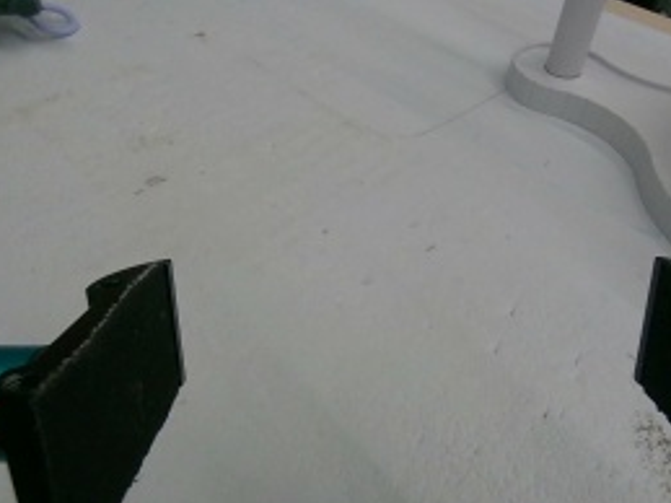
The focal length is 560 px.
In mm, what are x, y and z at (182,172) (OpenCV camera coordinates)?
(-71, -36, 263)

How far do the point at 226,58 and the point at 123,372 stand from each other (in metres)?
0.294

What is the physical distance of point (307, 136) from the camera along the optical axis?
285mm

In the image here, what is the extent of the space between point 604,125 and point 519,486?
0.201 m

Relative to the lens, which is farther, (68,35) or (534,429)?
(68,35)

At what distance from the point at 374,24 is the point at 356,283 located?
0.748 ft

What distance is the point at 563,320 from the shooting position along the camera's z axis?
0.206 meters

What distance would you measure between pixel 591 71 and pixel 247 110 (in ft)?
0.635

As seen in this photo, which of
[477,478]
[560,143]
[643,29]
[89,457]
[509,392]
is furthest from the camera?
[643,29]

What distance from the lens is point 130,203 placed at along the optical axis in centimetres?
24.7

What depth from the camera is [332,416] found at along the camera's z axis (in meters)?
0.178

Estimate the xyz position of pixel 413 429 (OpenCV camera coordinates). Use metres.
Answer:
(0.025, 0.056, 0.175)

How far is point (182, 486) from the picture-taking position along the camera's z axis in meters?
0.162

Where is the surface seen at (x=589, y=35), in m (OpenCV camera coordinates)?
(0.134, -0.114, 0.295)

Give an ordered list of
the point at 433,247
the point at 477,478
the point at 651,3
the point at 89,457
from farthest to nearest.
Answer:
the point at 651,3
the point at 433,247
the point at 477,478
the point at 89,457

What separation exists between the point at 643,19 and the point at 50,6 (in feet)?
1.415

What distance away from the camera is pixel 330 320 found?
204 millimetres

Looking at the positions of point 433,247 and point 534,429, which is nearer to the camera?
point 534,429

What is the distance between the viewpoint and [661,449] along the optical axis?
0.559 ft

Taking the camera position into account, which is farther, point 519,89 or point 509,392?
point 519,89

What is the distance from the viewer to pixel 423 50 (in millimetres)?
352

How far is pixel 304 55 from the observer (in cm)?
34.4
